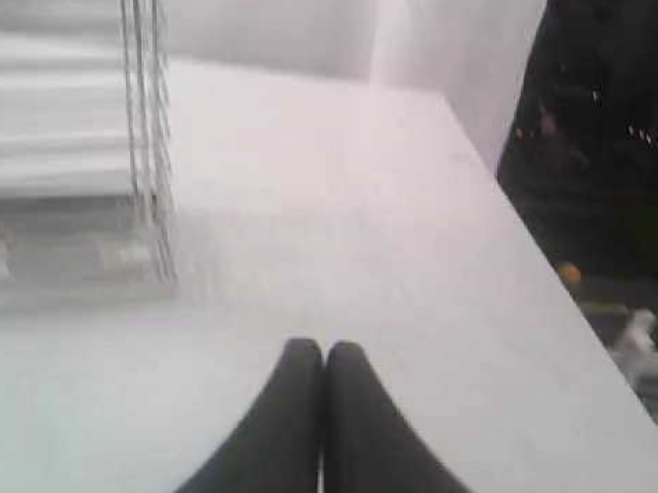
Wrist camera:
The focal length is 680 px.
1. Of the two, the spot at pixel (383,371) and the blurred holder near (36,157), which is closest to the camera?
the spot at pixel (383,371)
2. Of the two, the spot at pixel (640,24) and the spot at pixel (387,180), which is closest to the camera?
the spot at pixel (387,180)
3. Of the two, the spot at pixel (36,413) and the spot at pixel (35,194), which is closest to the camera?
the spot at pixel (36,413)
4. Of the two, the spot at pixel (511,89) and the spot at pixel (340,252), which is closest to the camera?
the spot at pixel (340,252)
